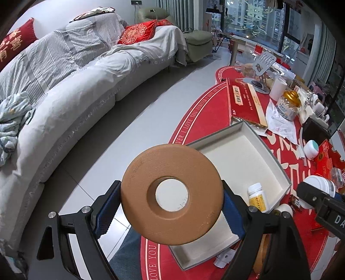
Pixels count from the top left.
In this picture, how far from the camera is the small yellow-labelled bottle @ [257, 197]?
Answer:
about 7.5 inches
In this picture, how far from the camera is the grey sofa @ [75, 90]?
Answer:
about 21.5 inches
In this picture, how far from the camera is the shallow white box lid @ [237, 155]?
Answer:
about 11.1 inches
In this picture, how far from the camera is the spot at [92, 106]?
Answer:
about 26.0 inches
